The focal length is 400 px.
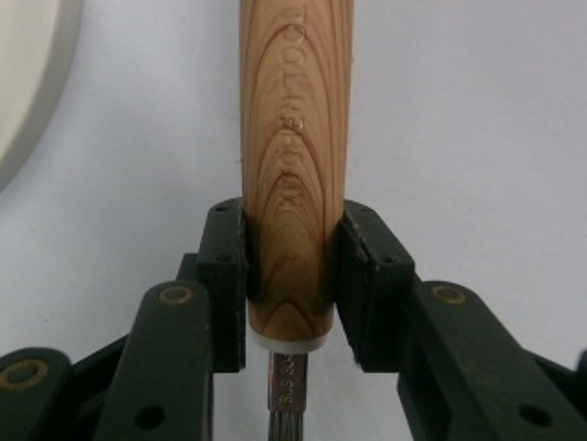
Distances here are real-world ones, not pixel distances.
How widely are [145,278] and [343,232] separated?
0.073 m

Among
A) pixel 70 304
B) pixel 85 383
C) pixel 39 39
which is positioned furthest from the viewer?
pixel 70 304

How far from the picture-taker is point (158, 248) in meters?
0.126

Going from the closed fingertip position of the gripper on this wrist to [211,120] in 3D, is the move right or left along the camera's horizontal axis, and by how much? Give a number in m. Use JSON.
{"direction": "left", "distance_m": 0.026}

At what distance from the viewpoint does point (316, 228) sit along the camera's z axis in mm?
88

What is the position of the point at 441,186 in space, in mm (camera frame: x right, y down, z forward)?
(47, -11, 132)

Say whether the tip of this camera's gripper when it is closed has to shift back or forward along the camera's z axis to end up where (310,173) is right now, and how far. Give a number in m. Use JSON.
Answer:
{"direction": "back", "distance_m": 0.028}

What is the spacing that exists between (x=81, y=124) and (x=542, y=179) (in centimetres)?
14.7

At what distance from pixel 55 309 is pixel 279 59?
0.108m

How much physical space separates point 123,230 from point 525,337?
0.143m

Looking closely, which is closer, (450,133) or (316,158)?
(316,158)

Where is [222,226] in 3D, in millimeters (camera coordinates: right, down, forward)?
(-16, 1, 87)

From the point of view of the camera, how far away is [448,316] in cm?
6.7

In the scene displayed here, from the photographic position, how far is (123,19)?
113 mm

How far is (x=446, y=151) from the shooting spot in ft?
0.427

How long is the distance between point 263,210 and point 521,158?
94mm

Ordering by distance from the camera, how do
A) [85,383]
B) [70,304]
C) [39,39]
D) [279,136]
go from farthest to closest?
[70,304] > [39,39] > [279,136] > [85,383]

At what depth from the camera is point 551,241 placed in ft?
0.459

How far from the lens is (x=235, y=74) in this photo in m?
0.119

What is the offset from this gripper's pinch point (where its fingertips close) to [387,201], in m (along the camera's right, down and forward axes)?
(0.030, -0.013, 0.019)

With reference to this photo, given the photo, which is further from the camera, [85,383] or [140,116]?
[140,116]

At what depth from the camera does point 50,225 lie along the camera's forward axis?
121mm

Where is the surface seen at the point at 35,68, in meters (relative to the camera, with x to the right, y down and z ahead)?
(-0.071, -0.042, 0.104)

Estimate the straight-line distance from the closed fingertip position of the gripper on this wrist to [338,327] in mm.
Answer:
40

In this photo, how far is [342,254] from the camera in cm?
9.1

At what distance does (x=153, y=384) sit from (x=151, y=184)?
0.272 feet

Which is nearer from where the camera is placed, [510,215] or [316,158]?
[316,158]
